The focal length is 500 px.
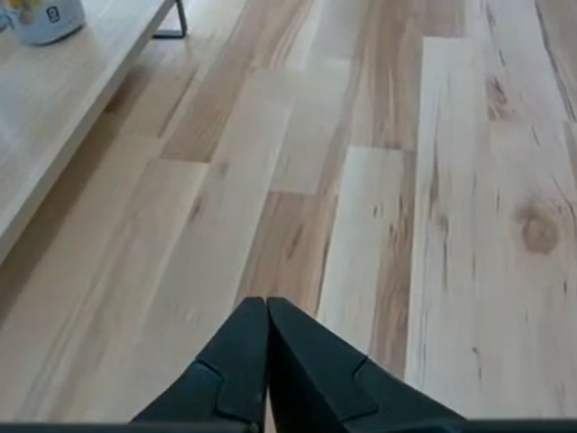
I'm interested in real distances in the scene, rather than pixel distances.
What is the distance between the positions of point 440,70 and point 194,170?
0.21m

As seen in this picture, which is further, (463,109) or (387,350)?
(463,109)

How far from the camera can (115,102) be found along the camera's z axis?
39.2 centimetres

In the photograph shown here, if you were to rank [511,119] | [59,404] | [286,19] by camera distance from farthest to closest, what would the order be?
[286,19] → [511,119] → [59,404]

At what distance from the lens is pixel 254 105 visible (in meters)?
0.38

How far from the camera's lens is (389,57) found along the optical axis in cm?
42.1

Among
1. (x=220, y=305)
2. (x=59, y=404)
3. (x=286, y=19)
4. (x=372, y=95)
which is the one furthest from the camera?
(x=286, y=19)

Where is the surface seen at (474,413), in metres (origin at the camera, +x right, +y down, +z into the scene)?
(0.080, 0.086, 0.226)

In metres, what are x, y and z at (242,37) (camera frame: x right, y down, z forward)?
(-0.043, -0.160, 0.455)

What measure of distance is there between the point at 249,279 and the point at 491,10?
0.34 metres

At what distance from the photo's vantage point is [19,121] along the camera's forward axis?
0.30m

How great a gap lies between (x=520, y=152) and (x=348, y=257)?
140 millimetres

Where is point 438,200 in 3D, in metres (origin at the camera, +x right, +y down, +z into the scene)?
(0.088, -0.009, 0.313)

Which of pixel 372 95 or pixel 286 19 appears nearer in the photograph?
pixel 372 95

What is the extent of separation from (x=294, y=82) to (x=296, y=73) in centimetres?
1.3

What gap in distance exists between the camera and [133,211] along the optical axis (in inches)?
12.26

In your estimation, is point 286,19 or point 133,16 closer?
point 133,16

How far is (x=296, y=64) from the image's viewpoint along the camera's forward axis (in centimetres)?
42.1

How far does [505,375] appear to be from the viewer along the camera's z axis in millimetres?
239

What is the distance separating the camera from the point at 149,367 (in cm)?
23.9

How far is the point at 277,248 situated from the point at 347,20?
26.8 centimetres

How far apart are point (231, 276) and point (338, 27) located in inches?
11.05

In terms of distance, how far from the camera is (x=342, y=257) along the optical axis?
0.933ft
